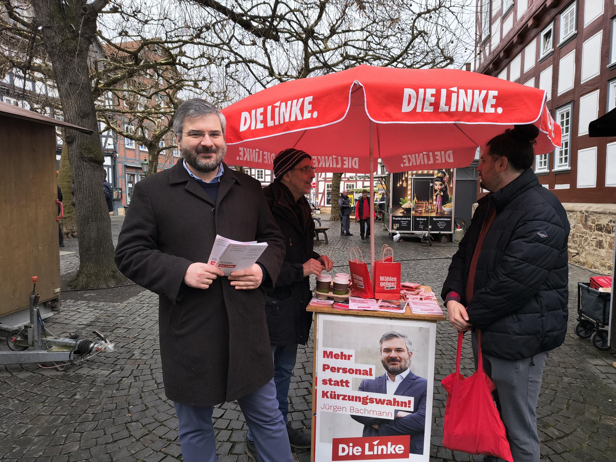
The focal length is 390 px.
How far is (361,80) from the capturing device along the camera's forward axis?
73.0 inches

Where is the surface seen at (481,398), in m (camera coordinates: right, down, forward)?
(0.89, 0.86, 1.99)

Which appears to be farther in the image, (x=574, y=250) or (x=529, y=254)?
(x=574, y=250)

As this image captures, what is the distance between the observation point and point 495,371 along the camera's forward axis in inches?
80.9

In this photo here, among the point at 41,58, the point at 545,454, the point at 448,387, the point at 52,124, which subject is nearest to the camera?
the point at 448,387

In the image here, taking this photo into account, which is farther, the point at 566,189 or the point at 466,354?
the point at 566,189

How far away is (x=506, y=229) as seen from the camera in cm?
202

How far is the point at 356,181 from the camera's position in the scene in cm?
5191

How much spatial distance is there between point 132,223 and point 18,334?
3434mm

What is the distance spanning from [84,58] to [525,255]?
24.3 ft

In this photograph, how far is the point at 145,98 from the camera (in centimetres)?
1523

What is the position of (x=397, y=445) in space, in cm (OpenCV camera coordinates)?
(53, 126, 227)

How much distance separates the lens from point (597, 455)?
2.60 metres

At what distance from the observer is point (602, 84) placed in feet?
31.0

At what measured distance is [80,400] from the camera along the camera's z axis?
332cm

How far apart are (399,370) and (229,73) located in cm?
849

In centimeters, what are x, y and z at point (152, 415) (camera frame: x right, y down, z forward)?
(-125, 148, 312)

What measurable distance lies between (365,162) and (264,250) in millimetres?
2527

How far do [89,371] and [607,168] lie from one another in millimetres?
11201

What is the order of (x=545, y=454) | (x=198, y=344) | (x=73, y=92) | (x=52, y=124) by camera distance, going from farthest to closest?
(x=73, y=92) > (x=52, y=124) > (x=545, y=454) > (x=198, y=344)

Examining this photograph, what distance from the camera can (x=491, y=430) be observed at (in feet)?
6.44

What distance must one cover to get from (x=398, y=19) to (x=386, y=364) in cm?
635

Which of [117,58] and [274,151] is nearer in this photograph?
[274,151]
